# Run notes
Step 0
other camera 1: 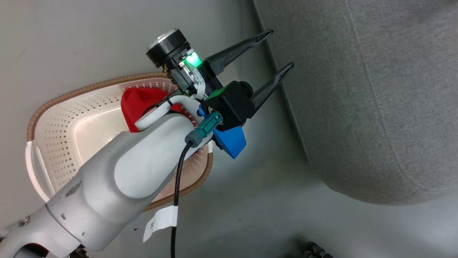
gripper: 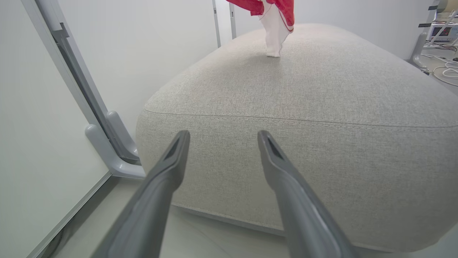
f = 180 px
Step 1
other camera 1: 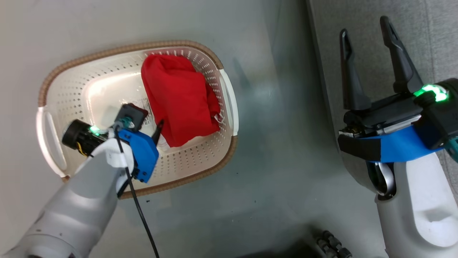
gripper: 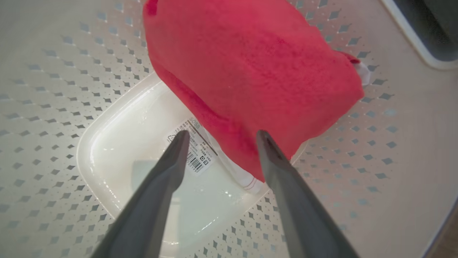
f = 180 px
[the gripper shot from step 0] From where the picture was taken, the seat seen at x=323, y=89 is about 0.252 metres away.
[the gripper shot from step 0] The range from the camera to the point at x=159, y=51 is 0.756 metres.
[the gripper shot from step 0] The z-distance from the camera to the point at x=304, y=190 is 0.063 metres.
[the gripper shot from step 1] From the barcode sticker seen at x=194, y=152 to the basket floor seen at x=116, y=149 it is 0.092 metres.
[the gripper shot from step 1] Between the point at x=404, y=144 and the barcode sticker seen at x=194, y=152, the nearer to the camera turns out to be the point at x=404, y=144.
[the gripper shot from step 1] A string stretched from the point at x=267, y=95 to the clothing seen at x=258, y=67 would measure 0.018 metres.
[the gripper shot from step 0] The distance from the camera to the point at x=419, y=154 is 0.194 metres.
